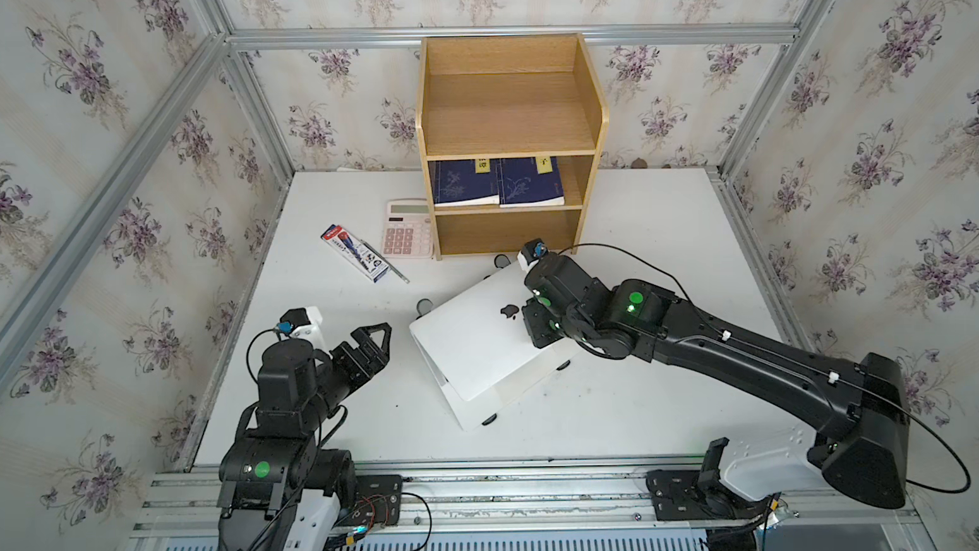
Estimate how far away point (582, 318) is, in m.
0.55
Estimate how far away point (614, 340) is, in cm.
50.6
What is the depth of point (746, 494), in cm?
61.9
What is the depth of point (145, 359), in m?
0.76
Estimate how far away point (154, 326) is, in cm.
78.7
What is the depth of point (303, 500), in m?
0.62
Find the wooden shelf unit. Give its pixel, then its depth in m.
(539, 98), 0.915 m
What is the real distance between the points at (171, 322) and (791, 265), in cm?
127.2
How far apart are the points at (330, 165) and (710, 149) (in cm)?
102.7
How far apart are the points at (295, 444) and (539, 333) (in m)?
0.33
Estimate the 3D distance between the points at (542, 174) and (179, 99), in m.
0.67
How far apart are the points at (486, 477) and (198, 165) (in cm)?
79.3
